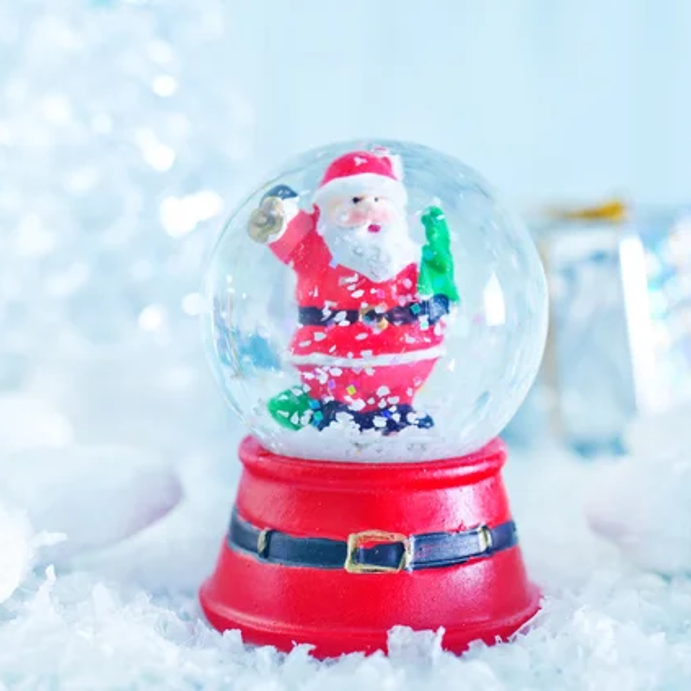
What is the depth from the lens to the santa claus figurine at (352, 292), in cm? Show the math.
Opposite edges: (359, 151), (359, 429)
True span across the view ≈ 3.5 cm
Apparent span = 429 − 151 = 278 px
Focal length ≈ 1670 px
Distance = focal length × true span ÷ apparent span = 1670 × 3.5 ÷ 278 = 21.0 cm
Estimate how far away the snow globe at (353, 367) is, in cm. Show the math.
Opposite edges: (382, 139), (369, 652)
True span across the view ≈ 6.5 cm
Apparent span = √((382 − 369)² + (652 − 139)²) = 513 px
Distance = focal length × true span ÷ apparent span = 1670 × 6.5 ÷ 513 = 21.2 cm
